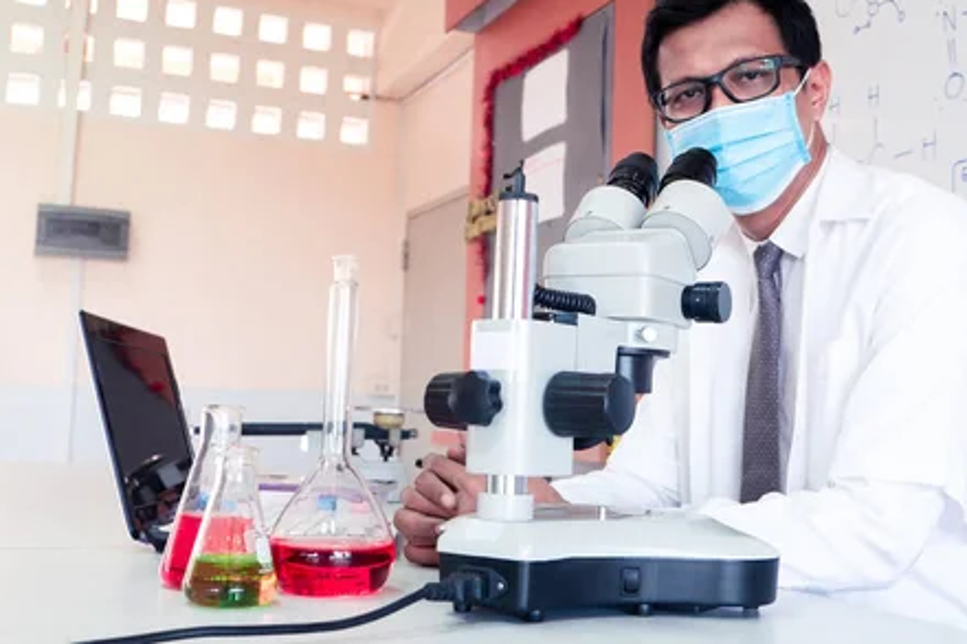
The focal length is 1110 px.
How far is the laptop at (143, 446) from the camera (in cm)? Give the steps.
Edges: (106, 318), (161, 551)
Physical size ≈ 30.1 cm
Size in the image = √((161 - 106)² + (551 - 318)²) = 239 px
Distance = focal length · physical size / size in the image = 1110 · 30.1 / 239 = 139.8 cm
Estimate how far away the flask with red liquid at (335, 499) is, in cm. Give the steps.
Edges: (335, 256), (380, 591)
Physical size ≈ 29.5 cm
Size in the image = √((380 - 335)² + (591 - 256)²) = 338 px
Distance = focal length · physical size / size in the image = 1110 · 29.5 / 338 = 96.9 cm
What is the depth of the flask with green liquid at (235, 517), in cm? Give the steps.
Edges: (232, 445), (243, 608)
Physical size ≈ 13.3 cm
Size in the image = √((243 - 232)² + (608 - 445)²) = 163 px
Distance = focal length · physical size / size in the image = 1110 · 13.3 / 163 = 90.6 cm
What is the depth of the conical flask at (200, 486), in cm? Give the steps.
Edges: (226, 406), (174, 589)
Physical size ≈ 17.1 cm
Size in the image = √((226 - 174)² + (589 - 406)²) = 190 px
Distance = focal length · physical size / size in the image = 1110 · 17.1 / 190 = 99.9 cm
